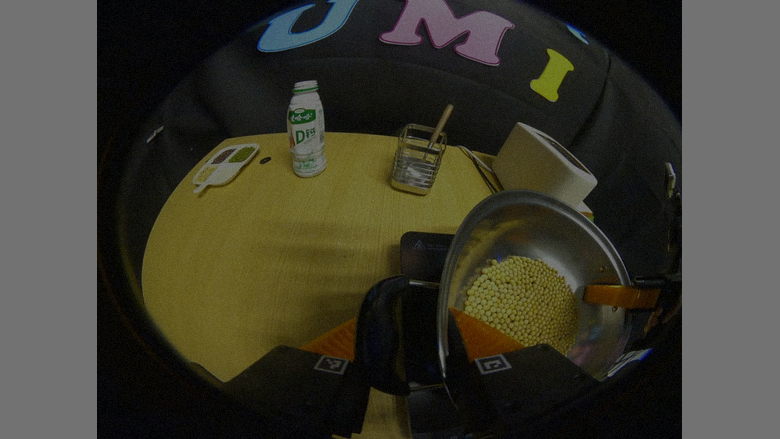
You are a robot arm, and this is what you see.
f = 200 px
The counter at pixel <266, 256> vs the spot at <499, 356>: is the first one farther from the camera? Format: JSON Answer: {"result": true}
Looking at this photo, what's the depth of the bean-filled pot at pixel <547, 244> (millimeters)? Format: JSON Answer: {"result_mm": 201}
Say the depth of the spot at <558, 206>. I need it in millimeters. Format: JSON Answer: {"result_mm": 175}
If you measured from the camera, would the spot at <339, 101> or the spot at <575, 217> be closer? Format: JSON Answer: {"result": "spot at <575, 217>"}
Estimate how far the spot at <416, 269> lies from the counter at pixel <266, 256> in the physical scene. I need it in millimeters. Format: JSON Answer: {"result_mm": 202}
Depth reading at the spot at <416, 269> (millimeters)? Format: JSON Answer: {"result_mm": 187}
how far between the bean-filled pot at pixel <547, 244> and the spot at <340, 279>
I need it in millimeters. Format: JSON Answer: {"result_mm": 279}
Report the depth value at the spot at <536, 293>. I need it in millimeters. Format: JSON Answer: {"result_mm": 167}
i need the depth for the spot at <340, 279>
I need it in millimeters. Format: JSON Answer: {"result_mm": 220}
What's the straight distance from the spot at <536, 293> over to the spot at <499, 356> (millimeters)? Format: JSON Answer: {"result_mm": 172}
